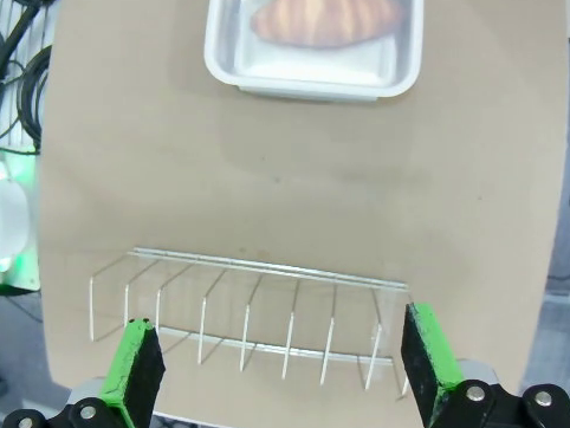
Please tell me the depth of the spot at pixel 11,36 as seen from the camera.
A) 0.280 m
B) 0.397 m
C) 0.197 m
D) 0.564 m
Answer:
D)
what is distance of the spot at pixel 324,202 to the camera
A) 0.429 m
B) 0.298 m
Answer:
A)
The spot at pixel 23,141 or the spot at pixel 484,51, which one's closer?
A) the spot at pixel 484,51
B) the spot at pixel 23,141
Answer:
A)
Range to the spot at pixel 45,146?
A) 0.458 m
B) 0.213 m
Answer:
A)
Length of the straight line joining the spot at pixel 324,202 and the spot at pixel 45,146?
A) 0.621 m
B) 0.336 m
Answer:
B)
